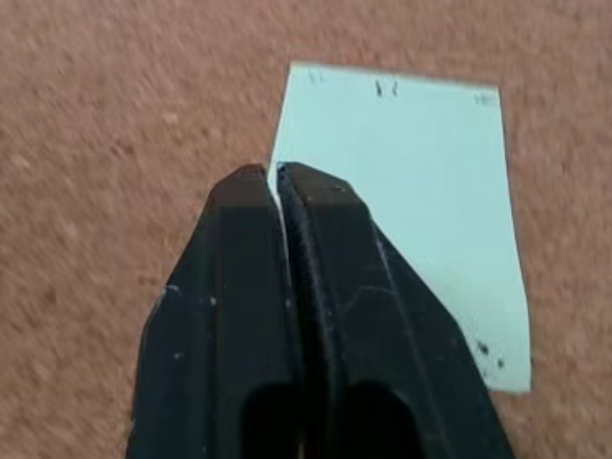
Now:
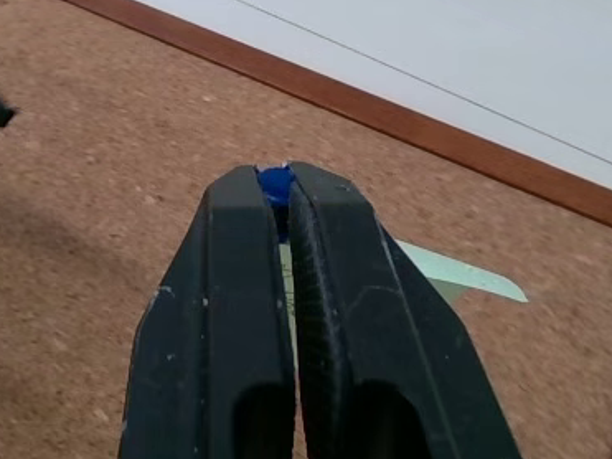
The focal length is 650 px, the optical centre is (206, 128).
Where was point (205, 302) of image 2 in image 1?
on the gripper
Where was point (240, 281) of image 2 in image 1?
on the gripper
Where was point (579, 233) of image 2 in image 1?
out of view
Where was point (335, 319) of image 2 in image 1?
on the gripper
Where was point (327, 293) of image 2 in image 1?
on the gripper
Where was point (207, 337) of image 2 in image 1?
on the gripper
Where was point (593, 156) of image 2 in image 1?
out of view
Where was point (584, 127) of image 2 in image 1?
out of view
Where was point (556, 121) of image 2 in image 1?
out of view
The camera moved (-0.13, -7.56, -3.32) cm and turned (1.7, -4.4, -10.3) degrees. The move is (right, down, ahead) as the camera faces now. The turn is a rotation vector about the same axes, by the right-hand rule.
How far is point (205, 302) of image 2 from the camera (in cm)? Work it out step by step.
Match in image 1: it moves with the camera, so can't triangulate
Depth ≈ 6.5 cm
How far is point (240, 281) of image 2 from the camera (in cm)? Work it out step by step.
Match in image 1: it moves with the camera, so can't triangulate
Depth ≈ 6.7 cm
